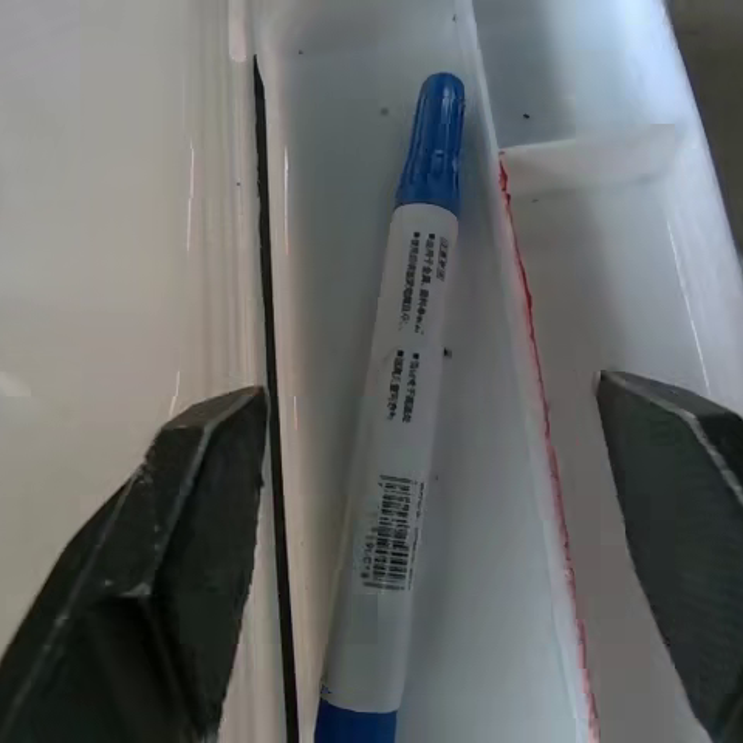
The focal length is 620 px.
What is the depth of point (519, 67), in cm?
13.9
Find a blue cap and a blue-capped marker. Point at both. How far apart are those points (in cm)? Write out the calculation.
Blue cap: pixel (431, 177), depth ≈ 12.7 cm
Blue-capped marker: pixel (393, 452), depth ≈ 11.0 cm
Offset across the image ≈ 5.6 cm
Depth offset = 12.7 − 11.0 = 1.7 cm
Straight-line distance = √(offset across the image² + depth offset²) = √(5.6² + 1.7²) = 5.9 cm
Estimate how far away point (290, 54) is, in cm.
14.1
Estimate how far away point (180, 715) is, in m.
0.067
